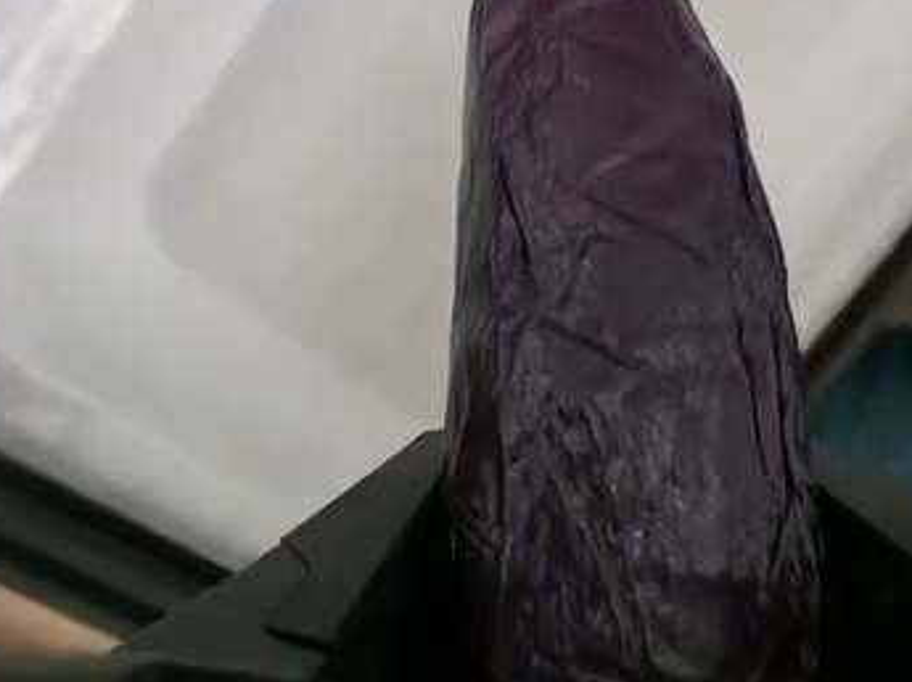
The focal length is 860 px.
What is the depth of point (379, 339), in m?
0.222
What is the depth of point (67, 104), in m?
0.192
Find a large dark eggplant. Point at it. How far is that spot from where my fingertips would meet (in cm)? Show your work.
Where the fingertips would meet: at (599, 475), depth: about 11.0 cm
Large dark eggplant: at (633, 498), depth: about 7.1 cm
Forward = object depth - fingertip depth = 7.1 - 11.0 = -3.9 cm
Right of the fingertips: about -0.1 cm
Down from the fingertips: about -0.5 cm
Straight-line distance = sqrt(forward^2 + right^2 + down^2) = sqrt((-3.9)^2 + (-0.1)^2 + (-0.5)^2) = 3.9 cm
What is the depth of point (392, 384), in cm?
22.7
